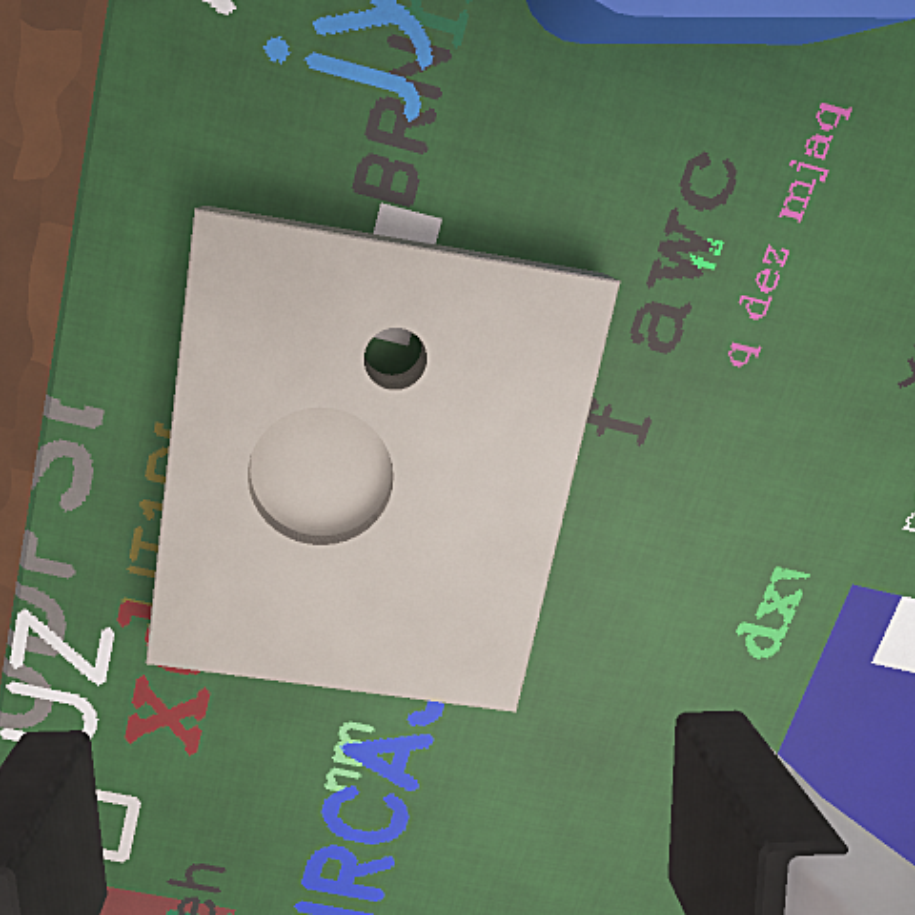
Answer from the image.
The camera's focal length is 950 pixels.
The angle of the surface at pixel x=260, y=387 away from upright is 90°.
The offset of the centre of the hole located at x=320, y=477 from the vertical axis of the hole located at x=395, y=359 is 35mm.
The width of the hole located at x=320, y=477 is 36mm.
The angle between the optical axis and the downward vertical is 19°.
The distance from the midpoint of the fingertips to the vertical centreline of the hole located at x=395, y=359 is 31mm.
